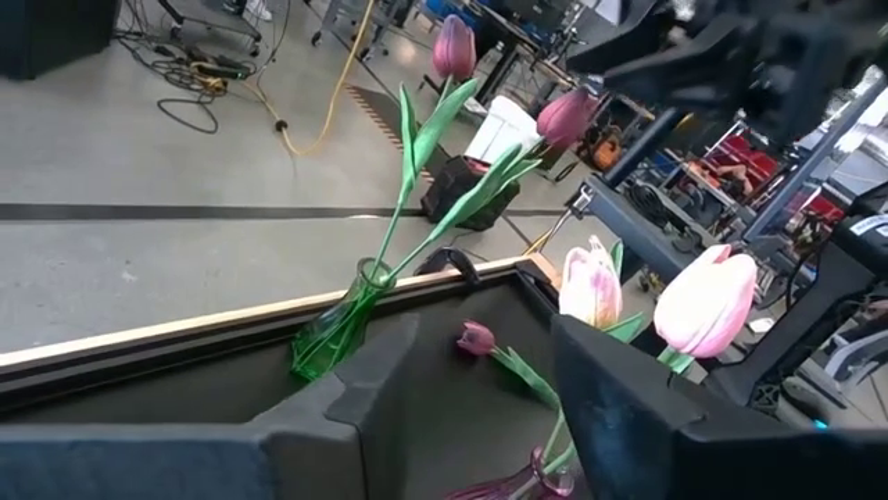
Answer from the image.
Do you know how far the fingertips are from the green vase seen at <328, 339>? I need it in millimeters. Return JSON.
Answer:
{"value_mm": 327}
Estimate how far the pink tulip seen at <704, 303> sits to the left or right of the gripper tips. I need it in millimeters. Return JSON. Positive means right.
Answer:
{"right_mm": 90}
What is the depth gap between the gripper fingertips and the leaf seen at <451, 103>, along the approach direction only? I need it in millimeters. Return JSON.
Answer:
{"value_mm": 274}
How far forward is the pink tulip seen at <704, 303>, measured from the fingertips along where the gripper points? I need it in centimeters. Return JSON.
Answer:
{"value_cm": 6.2}
